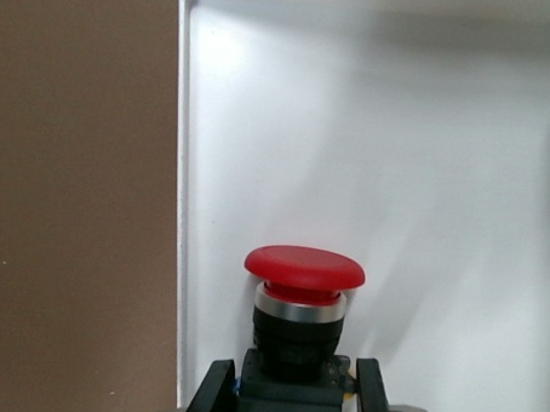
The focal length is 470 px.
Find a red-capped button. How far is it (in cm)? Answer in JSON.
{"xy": [299, 274], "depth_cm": 13.3}
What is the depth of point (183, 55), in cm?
14.9
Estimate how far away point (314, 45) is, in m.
0.151
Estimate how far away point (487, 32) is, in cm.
15.8
